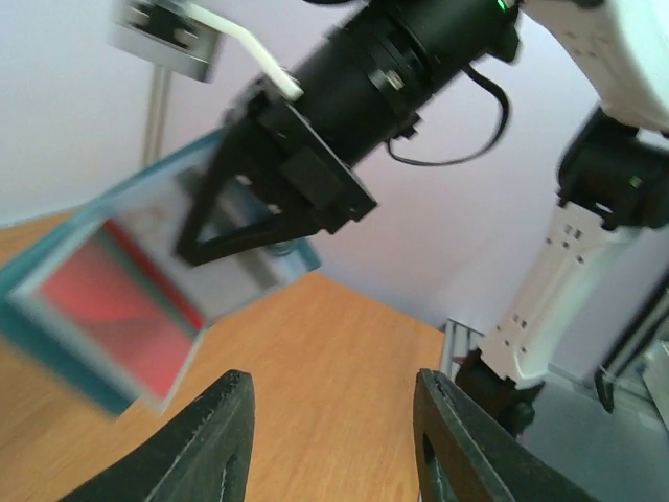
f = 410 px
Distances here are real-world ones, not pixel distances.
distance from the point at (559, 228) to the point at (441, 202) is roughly 0.348 meters
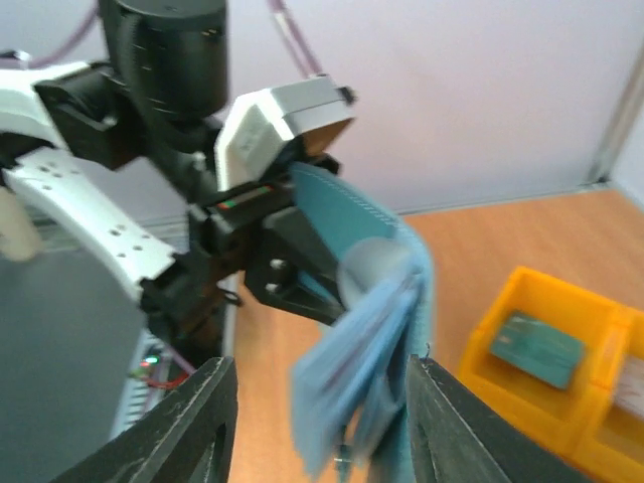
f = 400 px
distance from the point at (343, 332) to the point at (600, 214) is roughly 0.742 meters
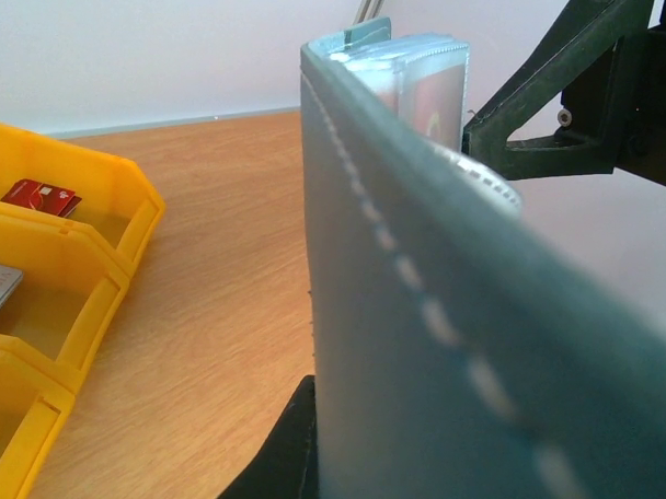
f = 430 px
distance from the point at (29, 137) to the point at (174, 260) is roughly 0.191 meters
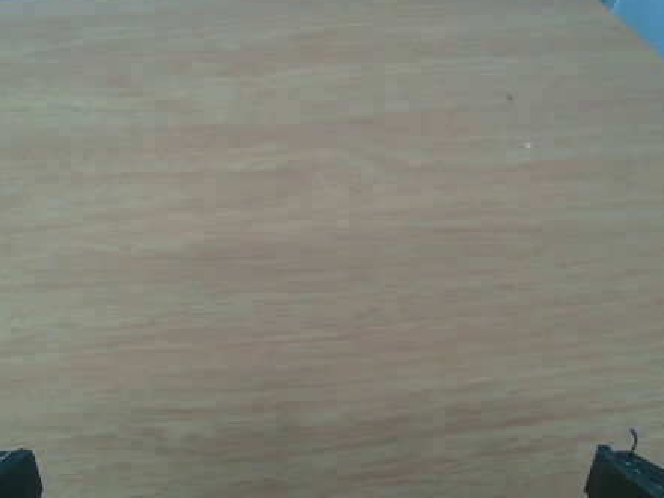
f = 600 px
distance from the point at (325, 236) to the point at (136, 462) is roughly 0.105 meters
